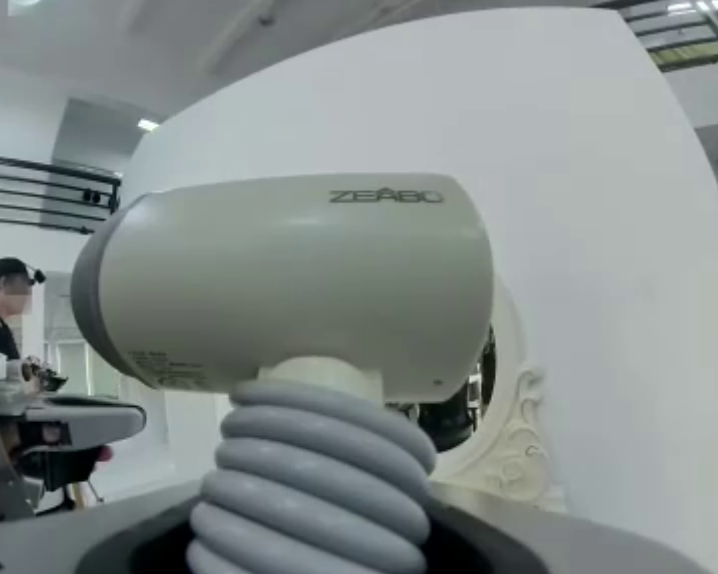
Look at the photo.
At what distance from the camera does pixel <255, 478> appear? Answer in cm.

5.9 cm

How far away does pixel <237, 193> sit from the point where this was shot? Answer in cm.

9.2 cm

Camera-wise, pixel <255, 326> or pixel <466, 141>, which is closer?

pixel <255, 326>

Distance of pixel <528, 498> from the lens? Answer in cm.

53.6 cm

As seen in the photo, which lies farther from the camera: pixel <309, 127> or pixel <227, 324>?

pixel <309, 127>

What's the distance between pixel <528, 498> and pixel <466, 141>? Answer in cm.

85.0 cm

